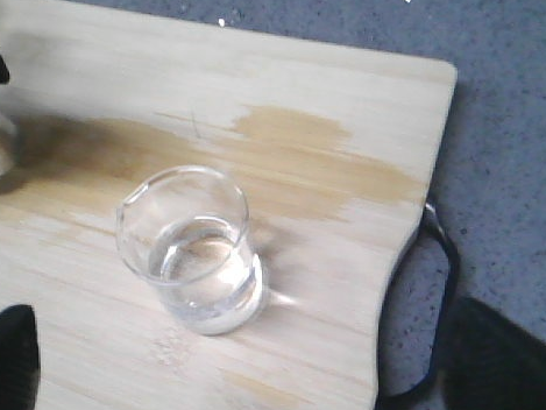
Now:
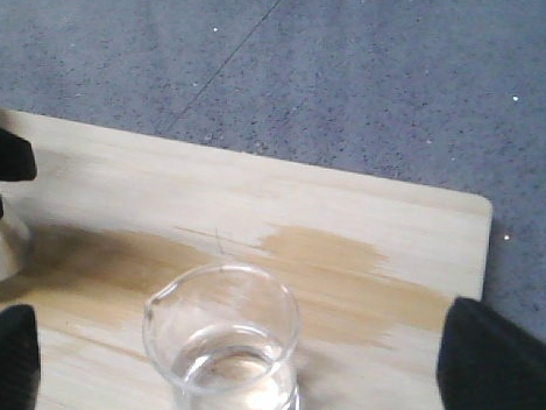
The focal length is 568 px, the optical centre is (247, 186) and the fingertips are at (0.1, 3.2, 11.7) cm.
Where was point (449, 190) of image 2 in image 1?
[418, 57]
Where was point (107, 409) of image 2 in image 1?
[104, 286]
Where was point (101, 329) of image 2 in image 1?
[94, 215]
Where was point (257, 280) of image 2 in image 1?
[214, 180]
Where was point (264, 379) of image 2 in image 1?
[232, 257]
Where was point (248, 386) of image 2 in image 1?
[216, 266]
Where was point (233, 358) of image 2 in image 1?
[205, 239]
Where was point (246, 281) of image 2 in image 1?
[204, 181]
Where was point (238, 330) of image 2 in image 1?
[202, 220]
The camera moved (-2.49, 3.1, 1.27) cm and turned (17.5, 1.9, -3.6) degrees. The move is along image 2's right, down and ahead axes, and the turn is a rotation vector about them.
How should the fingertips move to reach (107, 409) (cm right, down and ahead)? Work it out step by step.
In image 1: (104, 286)
Lens distortion: small
Corrected for the turn = (104, 286) rotated by (-17.5, -1.9, 3.6) degrees = (54, 472)
Parallax in y = 472 - 409 = 63 px
Pixels from centre = 472 - 186 = 286 px
Depth = (focal length · move down - pixels from centre · move ahead) / parallax = (568 · 3.1 - 286 · 1.27) / 63 = (1760.8 - 363.22) / 63 = 1397.58 / 63 = 22.2 cm
Right of the camera = (x - centre x) · depth / focal length = (107 - 247) · 22.2 / 568 = -5.5 cm
Down from the camera = (y - centre y) · depth / focal length = (409 - 186) · 22.2 / 568 = 8.7 cm
Offset = (right, down, depth) - fingertips = (-5.5, 8.7, 22.2) - (0.1, 3.2, 11.7) = (-5.6, 5.5, 10.5) cm
Between the fingers? no
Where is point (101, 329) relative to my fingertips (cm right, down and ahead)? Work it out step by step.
In image 1: (94, 215)
Lens distortion: small
Corrected for the turn = (94, 215) rotated by (-17.5, -1.9, 3.6) degrees = (56, 387)
Parallax in y = 387 - 329 = 58 px
Pixels from centre = 387 - 186 = 201 px
Depth = (focal length · move down - pixels from centre · move ahead) / parallax = (568 · 3.1 - 201 · 1.27) / 58 = (1760.8 - 255.27) / 58 = 1505.53 / 58 = 26.0 cm
Right of the camera = (x - centre x) · depth / focal length = (101 - 247) · 26.0 / 568 = -6.7 cm
Down from the camera = (y - centre y) · depth / focal length = (329 - 186) · 26.0 / 568 = 6.5 cm
Offset = (right, down, depth) - fingertips = (-6.7, 6.5, 26.0) - (0.1, 3.2, 11.7) = (-6.8, 3.3, 14.3) cm
Between the fingers? no
